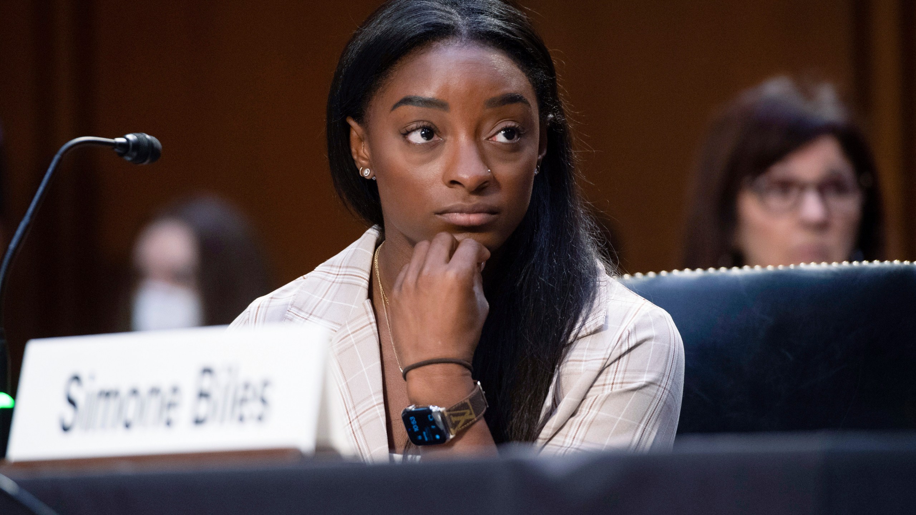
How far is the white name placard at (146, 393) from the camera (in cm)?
479.2
